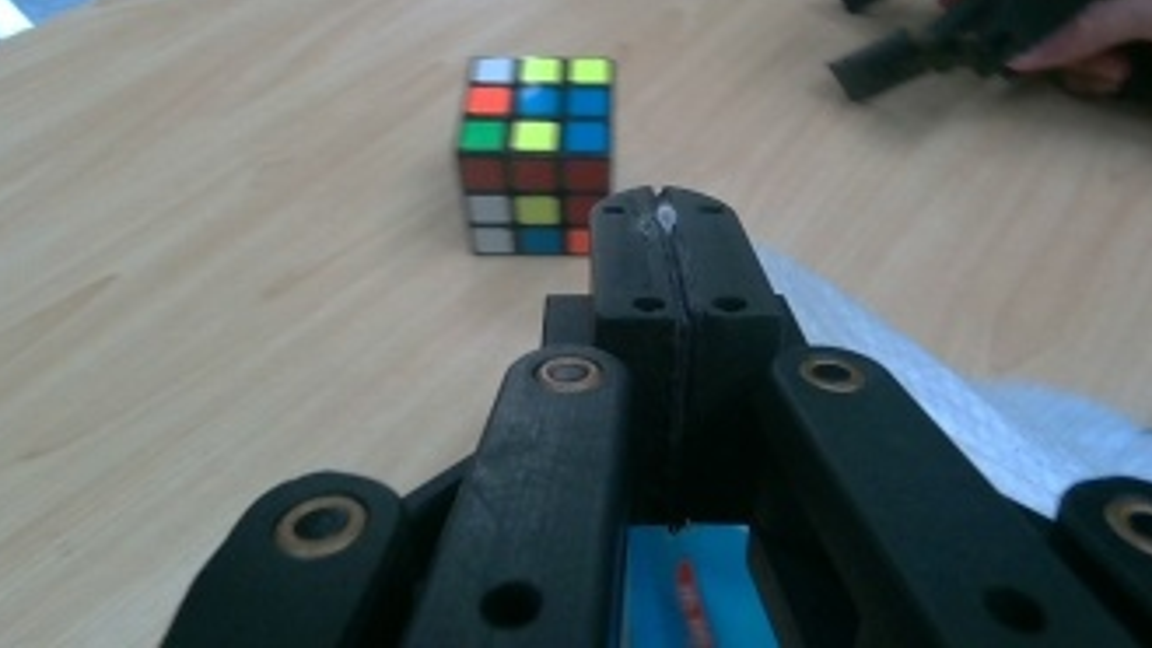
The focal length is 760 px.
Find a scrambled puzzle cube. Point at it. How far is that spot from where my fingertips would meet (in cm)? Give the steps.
Where the fingertips would meet: at (649, 278), depth ~ 11.4 cm
Scrambled puzzle cube: at (537, 113), depth ~ 27.8 cm
Ahead = object depth - fingertip depth = 27.8 - 11.4 = 16.4 cm
Right of the fingertips ~ -2.7 cm
Down from the fingertips ~ -4.9 cm
Straight-line distance = sqrt(ahead**2 + right**2 + down**2) = sqrt(16.4**2 + (-2.7)**2 + (-4.9)**2) = 17.3 cm
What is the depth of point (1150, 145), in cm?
35.0
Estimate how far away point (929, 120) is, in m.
0.359
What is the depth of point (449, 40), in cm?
39.8
